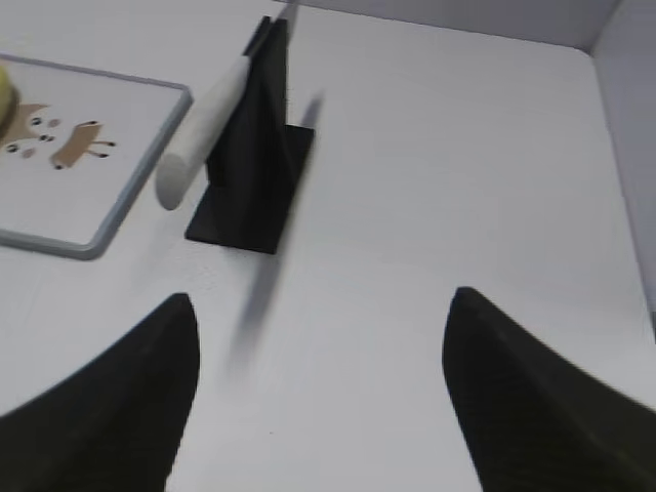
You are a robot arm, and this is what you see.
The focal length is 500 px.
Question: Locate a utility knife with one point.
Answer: not found

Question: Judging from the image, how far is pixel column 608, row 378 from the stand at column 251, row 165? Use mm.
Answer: 311 mm

